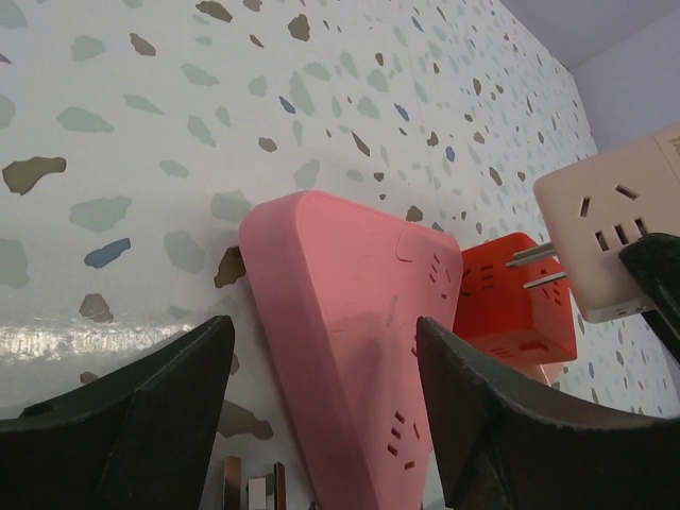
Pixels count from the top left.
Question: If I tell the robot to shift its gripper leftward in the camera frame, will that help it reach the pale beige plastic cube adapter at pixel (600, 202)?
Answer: no

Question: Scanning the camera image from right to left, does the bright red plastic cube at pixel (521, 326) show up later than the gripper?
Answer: no

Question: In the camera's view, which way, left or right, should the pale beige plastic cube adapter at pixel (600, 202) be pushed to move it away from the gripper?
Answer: right

